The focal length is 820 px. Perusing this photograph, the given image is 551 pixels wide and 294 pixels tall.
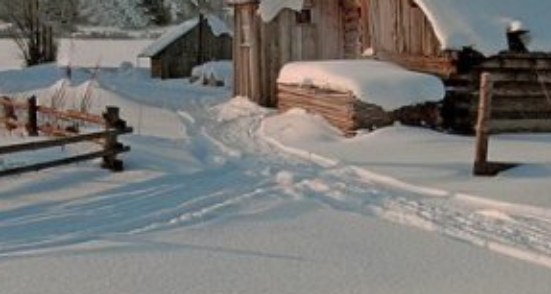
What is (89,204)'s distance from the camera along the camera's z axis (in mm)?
10639

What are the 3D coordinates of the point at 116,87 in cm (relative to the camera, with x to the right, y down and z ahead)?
(-550, -210, 2968)

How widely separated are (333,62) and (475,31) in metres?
3.94

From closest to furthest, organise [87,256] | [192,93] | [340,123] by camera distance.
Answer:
[87,256] → [340,123] → [192,93]

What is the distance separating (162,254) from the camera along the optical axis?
8170mm

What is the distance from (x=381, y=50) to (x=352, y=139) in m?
4.84

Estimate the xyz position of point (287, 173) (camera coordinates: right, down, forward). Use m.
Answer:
(0.19, 0.41, 12.61)

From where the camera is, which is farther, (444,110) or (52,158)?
(444,110)

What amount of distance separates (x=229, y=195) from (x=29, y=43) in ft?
94.0

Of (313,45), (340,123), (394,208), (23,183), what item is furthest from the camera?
(313,45)

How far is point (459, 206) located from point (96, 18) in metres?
43.7

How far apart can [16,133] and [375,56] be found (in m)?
8.12

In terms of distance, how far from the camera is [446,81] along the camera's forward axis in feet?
53.3

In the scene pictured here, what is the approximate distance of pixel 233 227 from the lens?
9.34 meters

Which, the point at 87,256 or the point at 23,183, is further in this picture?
the point at 23,183

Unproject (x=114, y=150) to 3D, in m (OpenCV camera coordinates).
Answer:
(-2.43, 0.05, 12.97)

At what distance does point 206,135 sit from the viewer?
18142 mm

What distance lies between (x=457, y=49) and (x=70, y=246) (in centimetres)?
943

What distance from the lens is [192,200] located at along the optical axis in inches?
427

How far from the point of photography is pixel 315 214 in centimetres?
988

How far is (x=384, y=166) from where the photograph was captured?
12.7m

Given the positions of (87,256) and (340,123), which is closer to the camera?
(87,256)

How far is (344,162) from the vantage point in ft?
43.6
